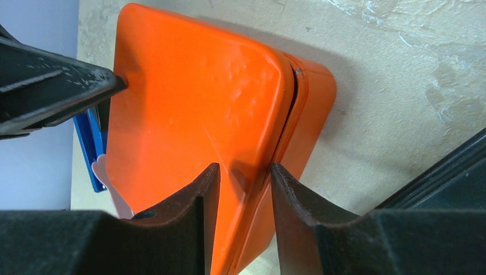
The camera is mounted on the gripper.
To bring the tool in line with the orange box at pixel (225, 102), nudge it left.
Ignoring sideways offset, the orange box is ahead of the fingertips along the approach axis by 3.1cm.
